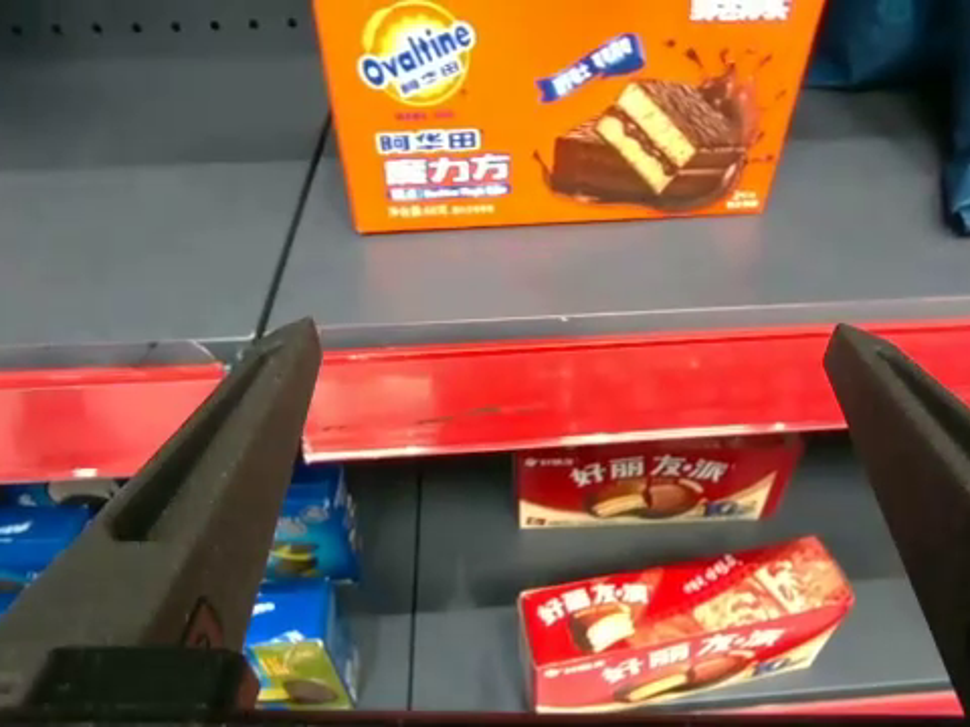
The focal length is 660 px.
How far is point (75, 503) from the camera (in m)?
0.512
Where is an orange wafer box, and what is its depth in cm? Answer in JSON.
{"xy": [564, 101], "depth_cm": 23.7}
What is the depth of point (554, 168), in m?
0.255
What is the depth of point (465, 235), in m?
0.268
